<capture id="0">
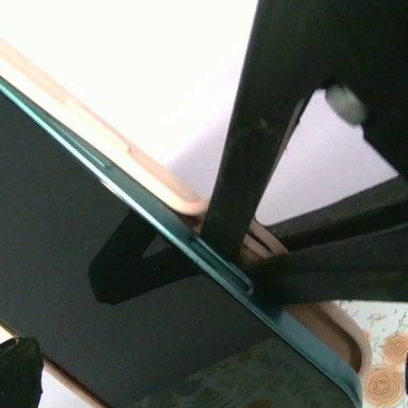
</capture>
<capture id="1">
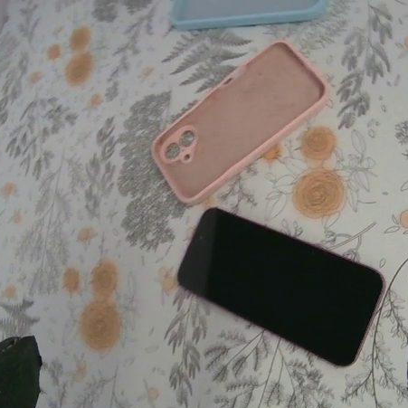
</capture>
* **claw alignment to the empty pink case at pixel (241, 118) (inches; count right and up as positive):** (0.7, 0.2)
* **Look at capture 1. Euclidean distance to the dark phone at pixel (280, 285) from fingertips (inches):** 7.7
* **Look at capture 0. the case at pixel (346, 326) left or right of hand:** right
